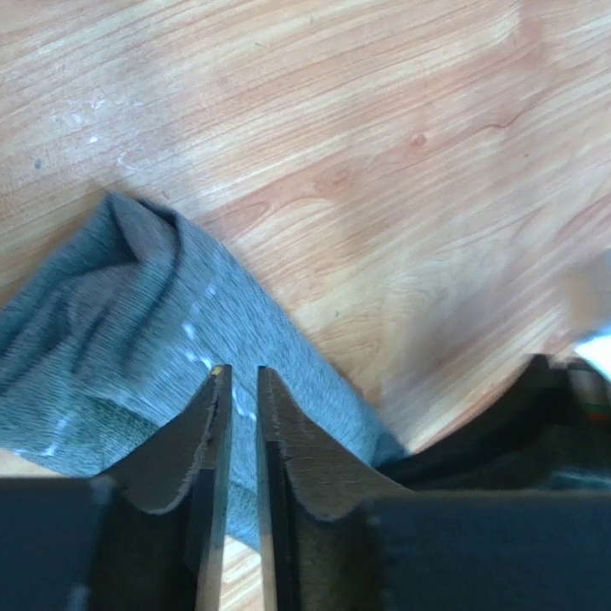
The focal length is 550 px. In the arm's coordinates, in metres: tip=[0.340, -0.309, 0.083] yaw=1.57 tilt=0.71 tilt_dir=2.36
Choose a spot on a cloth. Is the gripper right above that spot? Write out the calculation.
Cloth: pixel (139, 311)
Where the gripper would land: (170, 318)
Gap right in the picture ~ -0.010 m
Gap up in the picture ~ 0.004 m
Picture right, in the arm's axes = (cos(yaw), sin(yaw)) = (cos(1.57), sin(1.57)) = (0.001, 1.000)
Picture up, in the arm's axes = (-sin(yaw), cos(yaw)) = (-1.000, 0.001)
Move = gap right * picture right + gap up * picture up = -0.010 * (0.001, 1.000) + 0.004 * (-1.000, 0.001) = (-0.004, -0.010) m
Goal = tip + move = (0.340, -0.309) + (-0.004, -0.010) = (0.336, -0.319) m
Distance to move = sqrt((-0.004)**2 + (-0.010)**2) = 0.011 m
Lined up (within 0.02 m)? 0.011 < 0.02, so yes
